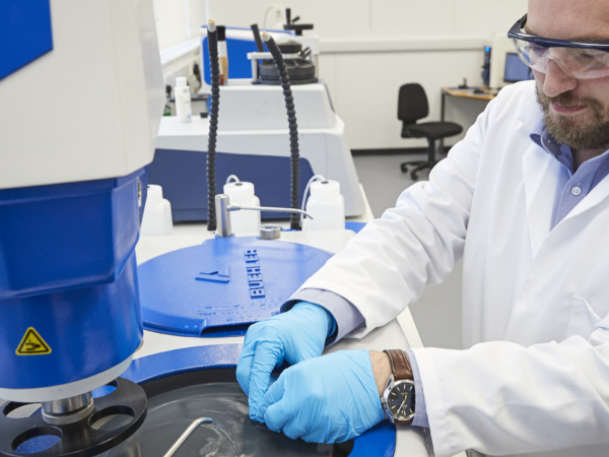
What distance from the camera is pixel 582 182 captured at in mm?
979

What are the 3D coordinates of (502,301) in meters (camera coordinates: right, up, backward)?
(0.36, -0.13, -1.09)

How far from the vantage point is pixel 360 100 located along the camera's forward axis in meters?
6.62

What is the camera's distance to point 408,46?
6.44 metres

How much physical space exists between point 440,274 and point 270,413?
0.61 m

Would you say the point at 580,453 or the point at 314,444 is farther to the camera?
the point at 580,453

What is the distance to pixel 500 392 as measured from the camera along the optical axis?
72 centimetres

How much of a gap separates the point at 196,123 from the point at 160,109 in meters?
1.30

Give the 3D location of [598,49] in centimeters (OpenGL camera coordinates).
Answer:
(41, 25, -83)

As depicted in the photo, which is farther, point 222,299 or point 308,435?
point 222,299

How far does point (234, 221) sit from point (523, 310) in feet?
2.18

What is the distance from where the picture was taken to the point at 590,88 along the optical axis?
92 centimetres

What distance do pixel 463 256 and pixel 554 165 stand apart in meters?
0.27

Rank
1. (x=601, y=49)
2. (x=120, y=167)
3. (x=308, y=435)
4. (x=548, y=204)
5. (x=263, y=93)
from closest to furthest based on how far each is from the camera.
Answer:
(x=120, y=167), (x=308, y=435), (x=601, y=49), (x=548, y=204), (x=263, y=93)

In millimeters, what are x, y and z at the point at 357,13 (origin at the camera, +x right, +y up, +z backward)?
(573, 2275, -6534)

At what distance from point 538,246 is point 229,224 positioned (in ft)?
1.93

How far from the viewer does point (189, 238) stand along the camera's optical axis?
1.25 metres

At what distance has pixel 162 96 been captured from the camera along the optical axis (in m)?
0.61

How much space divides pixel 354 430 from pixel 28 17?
0.51m

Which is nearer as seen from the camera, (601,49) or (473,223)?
(601,49)

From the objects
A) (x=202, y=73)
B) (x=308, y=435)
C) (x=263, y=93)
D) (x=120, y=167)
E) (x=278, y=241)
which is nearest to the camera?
(x=120, y=167)

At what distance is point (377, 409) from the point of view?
2.31 feet

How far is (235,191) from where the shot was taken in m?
1.39
